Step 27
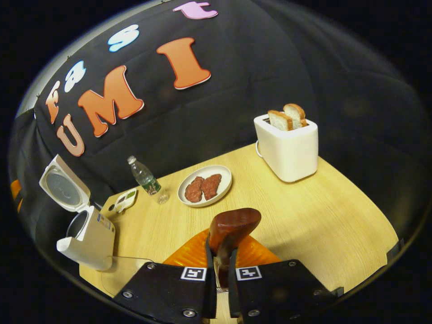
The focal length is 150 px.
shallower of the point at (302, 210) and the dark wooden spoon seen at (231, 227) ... The dark wooden spoon seen at (231, 227).
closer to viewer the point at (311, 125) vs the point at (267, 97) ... The point at (311, 125).
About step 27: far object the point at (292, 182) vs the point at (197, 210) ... The point at (197, 210).
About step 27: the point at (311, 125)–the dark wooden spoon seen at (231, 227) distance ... 12.4 in.
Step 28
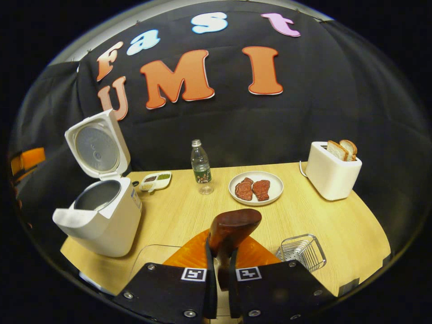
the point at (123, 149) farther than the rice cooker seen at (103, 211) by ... 4.6 in.
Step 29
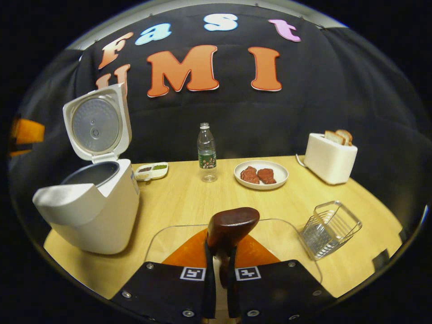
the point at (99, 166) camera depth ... 13.1 in.
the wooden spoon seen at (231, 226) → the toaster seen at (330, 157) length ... 19.2 in.
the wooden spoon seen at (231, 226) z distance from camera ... 3.0 in.
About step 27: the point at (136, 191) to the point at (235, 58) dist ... 33.7 in.
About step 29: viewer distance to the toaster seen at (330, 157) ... 14.9 in.
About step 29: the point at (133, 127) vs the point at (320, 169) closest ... The point at (320, 169).
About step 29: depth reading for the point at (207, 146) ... 18.4 in.
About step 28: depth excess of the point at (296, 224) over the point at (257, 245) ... 8.7 in.
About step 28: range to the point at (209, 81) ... 22.0 in.
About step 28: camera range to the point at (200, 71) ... 21.0 in.
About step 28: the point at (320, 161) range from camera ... 15.6 in.
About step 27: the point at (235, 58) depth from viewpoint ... 18.0 in.
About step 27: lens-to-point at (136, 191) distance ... 26.0 in.
